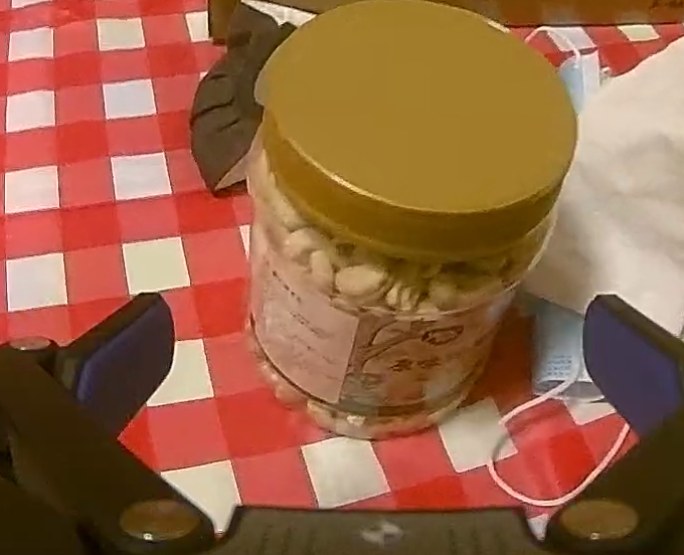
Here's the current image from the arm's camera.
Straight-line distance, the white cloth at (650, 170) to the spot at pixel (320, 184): 14.0 centimetres.
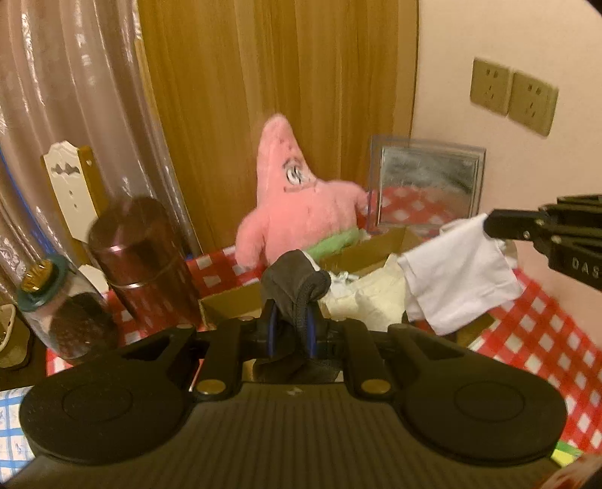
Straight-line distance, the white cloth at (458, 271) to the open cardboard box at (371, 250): 21.5 centimetres.
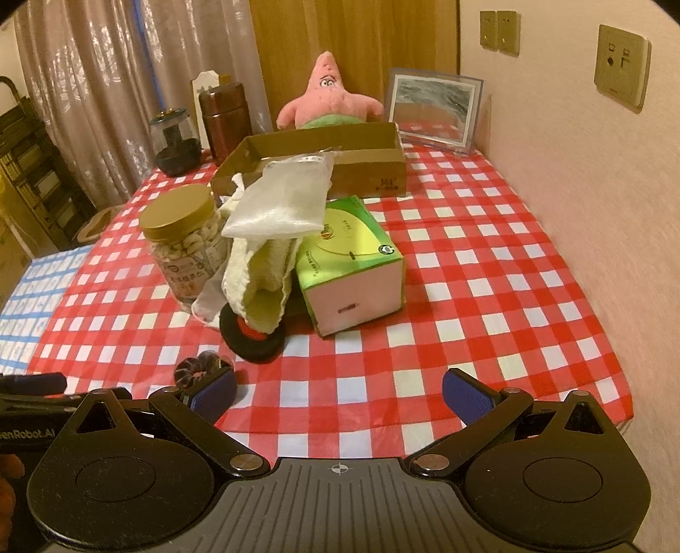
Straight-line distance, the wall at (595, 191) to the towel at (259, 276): 40.6 centimetres.
